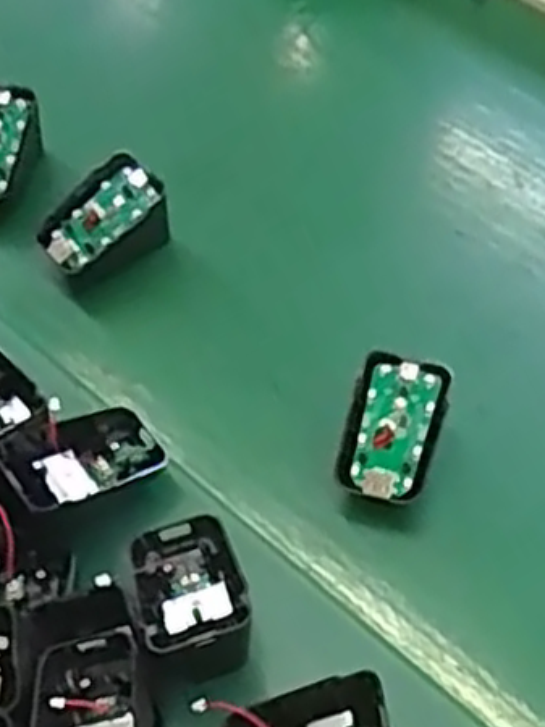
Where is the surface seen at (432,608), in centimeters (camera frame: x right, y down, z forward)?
(7.3, 11.2, 44.4)

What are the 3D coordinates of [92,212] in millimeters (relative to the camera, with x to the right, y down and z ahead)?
(-93, -76, 564)

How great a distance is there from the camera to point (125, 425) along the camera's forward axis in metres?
0.485

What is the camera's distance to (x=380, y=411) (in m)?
0.474

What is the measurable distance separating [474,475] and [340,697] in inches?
5.53

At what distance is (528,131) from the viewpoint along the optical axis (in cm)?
65.6

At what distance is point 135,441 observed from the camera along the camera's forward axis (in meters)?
0.488

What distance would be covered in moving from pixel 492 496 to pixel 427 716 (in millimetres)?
113

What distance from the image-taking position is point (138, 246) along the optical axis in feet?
1.865

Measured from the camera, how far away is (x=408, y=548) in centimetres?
46.1

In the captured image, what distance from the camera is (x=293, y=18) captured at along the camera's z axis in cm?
79.3

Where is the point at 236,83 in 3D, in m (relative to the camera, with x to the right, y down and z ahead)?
(-0.024, -0.202, 0.795)

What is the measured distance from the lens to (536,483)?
1.544 ft

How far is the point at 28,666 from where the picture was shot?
1.284 feet
